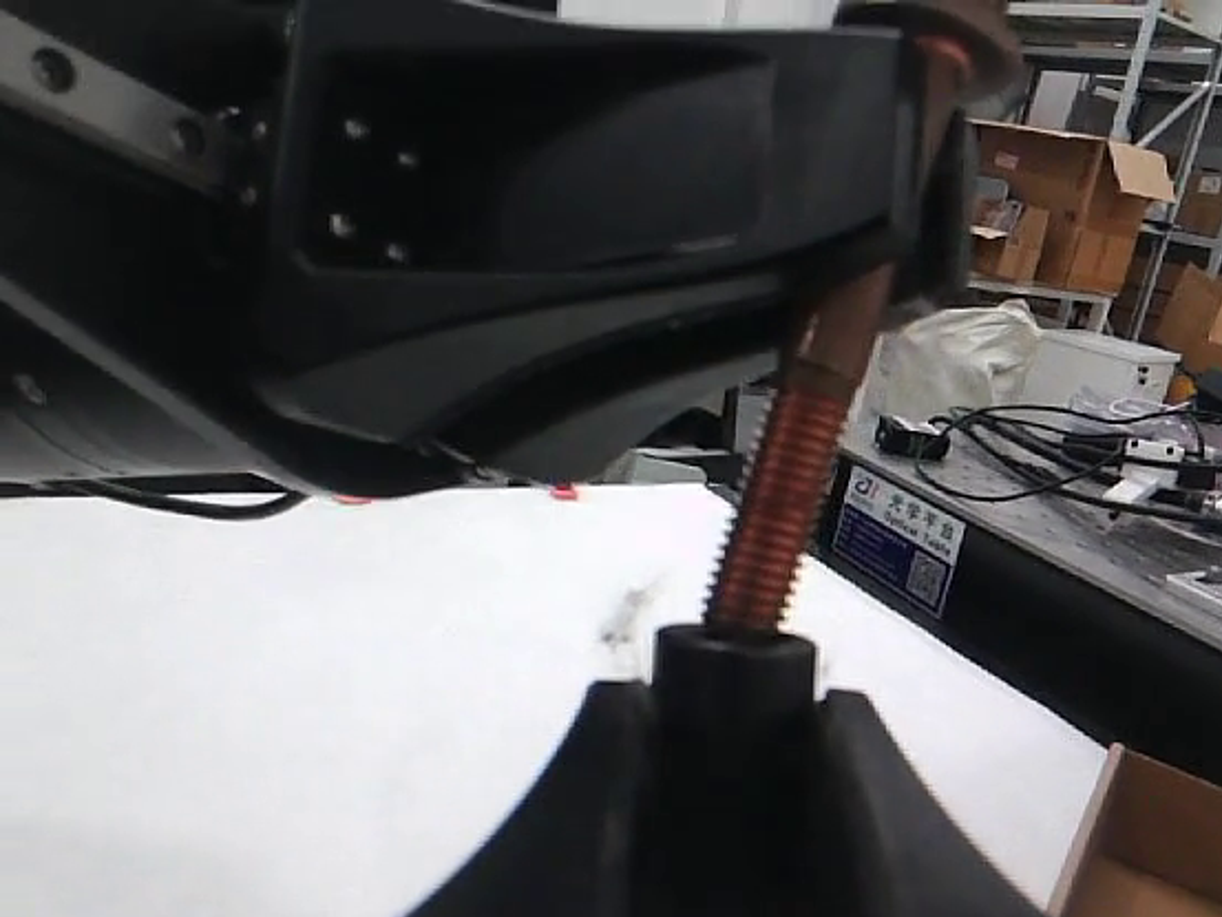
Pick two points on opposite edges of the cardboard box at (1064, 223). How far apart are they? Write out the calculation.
True size: about 44.8 cm
Opposite edges: (1056, 285), (1077, 136)
Size in pixels = sqrt((1077 - 1056)^2 + (285 - 136)^2) = 150 px
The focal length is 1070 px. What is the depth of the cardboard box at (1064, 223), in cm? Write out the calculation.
Depth = focal length * true size / size in pixels = 1070 * 44.8 / 150 = 319.6 cm
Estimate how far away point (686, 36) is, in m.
0.112
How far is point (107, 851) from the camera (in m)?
0.352
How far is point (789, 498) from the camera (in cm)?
11.2
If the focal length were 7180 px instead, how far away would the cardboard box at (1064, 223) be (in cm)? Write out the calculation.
Depth = focal length * true size / size in pixels = 7180 * 44.8 / 150 = 2144.4 cm
